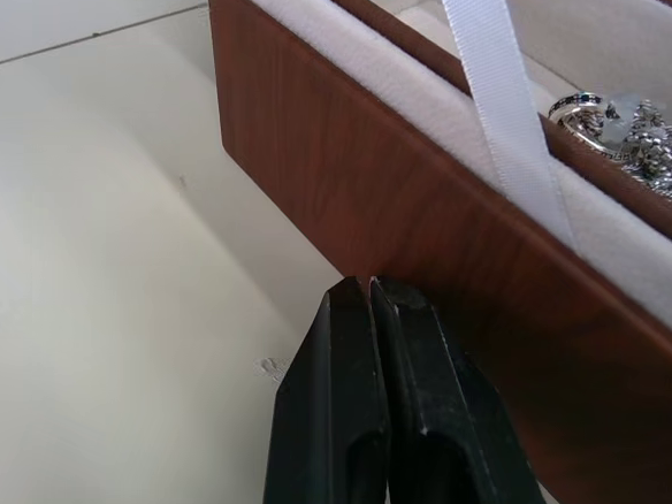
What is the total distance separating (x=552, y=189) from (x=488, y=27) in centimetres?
2.6

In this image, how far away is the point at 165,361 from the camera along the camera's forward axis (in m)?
0.099

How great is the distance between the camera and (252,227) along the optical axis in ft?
0.407

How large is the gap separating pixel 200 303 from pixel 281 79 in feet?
0.179

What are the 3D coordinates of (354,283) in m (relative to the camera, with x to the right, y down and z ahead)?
(0.004, 0.006, 0.085)

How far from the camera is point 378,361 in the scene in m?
0.065

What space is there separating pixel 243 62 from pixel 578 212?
80 mm

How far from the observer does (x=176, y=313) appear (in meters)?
0.106

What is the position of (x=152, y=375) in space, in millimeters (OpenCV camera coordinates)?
(-39, 27, 97)

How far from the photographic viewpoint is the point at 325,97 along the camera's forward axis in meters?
0.091

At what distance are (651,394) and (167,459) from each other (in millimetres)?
84

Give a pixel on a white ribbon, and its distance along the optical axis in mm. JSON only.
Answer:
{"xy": [494, 99], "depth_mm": 65}

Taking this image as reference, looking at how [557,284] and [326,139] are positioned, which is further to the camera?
[326,139]

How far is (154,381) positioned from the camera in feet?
0.318

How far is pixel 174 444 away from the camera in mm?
90

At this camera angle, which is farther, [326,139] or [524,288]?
[326,139]

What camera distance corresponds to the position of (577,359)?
73 millimetres

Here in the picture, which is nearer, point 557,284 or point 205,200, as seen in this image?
point 557,284
